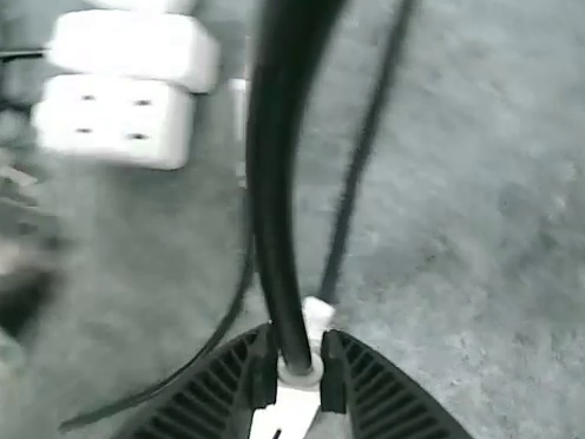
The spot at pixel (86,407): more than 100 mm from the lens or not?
yes
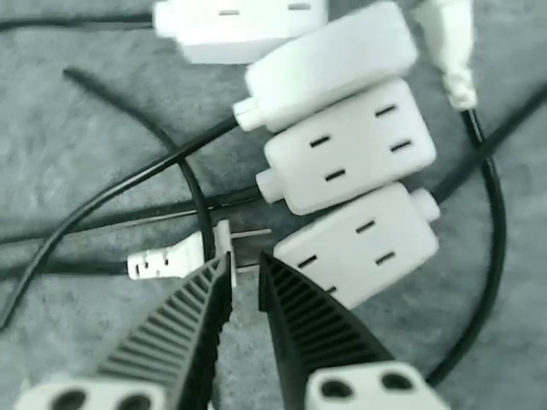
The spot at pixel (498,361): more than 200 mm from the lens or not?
no
